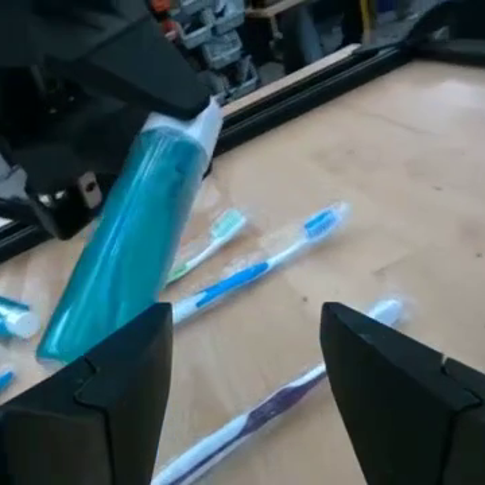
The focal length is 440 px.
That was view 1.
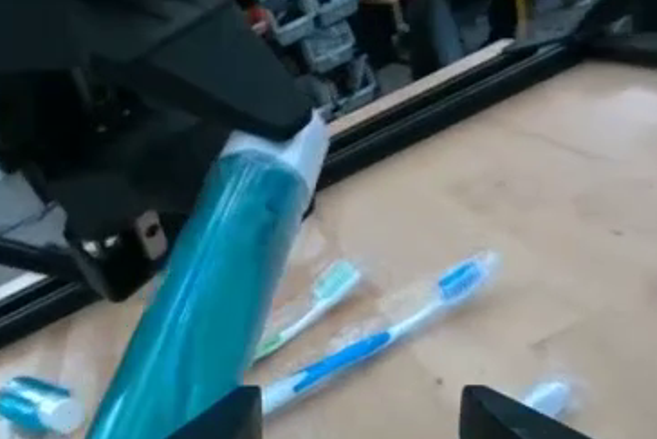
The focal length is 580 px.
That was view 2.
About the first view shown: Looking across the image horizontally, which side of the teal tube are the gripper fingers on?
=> right
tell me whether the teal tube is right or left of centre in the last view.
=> left
